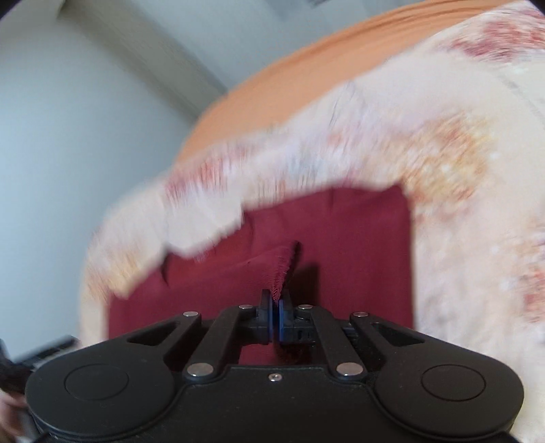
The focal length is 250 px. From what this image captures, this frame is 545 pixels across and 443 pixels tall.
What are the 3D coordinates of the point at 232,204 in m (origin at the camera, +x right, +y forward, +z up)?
(-0.056, 0.317, 0.038)

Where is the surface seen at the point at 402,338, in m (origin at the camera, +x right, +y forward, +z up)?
(0.042, 0.072, -0.034)

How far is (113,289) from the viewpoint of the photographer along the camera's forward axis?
0.424 m

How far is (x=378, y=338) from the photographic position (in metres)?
0.070

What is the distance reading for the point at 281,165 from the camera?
28.6 cm

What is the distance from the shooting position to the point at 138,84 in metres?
1.825

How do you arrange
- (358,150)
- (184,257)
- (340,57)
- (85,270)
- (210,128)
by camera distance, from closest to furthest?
1. (358,150)
2. (184,257)
3. (85,270)
4. (340,57)
5. (210,128)

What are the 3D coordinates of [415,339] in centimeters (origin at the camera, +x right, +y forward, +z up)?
(4.5, 6.8, -3.4)

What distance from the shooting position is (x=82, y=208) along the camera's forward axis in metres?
1.282

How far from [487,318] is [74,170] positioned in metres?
1.931

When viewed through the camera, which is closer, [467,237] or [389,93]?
[467,237]

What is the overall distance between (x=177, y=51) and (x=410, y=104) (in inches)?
89.29

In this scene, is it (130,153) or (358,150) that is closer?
(358,150)

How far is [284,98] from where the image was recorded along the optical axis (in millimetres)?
665

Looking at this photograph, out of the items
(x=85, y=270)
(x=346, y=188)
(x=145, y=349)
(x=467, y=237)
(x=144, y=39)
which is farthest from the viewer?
(x=144, y=39)

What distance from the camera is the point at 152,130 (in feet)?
6.283

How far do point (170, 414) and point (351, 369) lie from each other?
0.143ft

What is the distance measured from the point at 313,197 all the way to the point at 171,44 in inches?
91.33

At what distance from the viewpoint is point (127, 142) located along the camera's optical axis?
5.512 ft

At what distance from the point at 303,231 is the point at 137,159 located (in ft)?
6.515

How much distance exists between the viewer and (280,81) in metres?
0.757

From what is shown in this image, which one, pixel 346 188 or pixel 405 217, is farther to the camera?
pixel 346 188

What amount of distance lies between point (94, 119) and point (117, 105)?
284 mm
